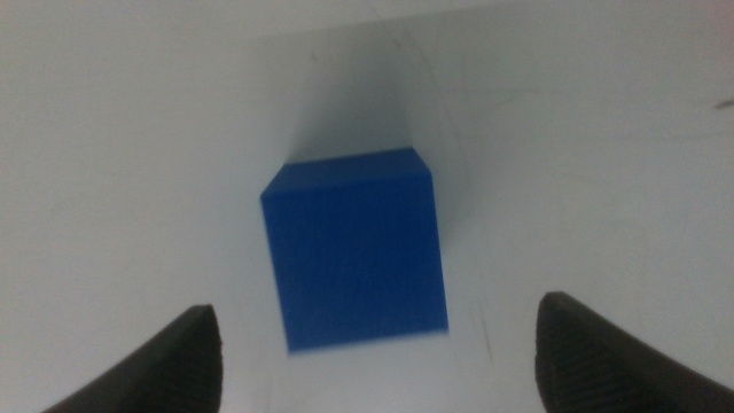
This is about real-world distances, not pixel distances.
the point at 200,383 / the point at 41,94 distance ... 0.128 meters
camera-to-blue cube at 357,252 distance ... 0.145 meters
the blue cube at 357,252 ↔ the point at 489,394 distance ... 0.103 meters
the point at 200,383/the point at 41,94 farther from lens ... the point at 41,94
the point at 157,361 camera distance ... 0.091 meters
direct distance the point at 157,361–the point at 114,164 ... 0.115 meters
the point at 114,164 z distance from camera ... 0.184 meters
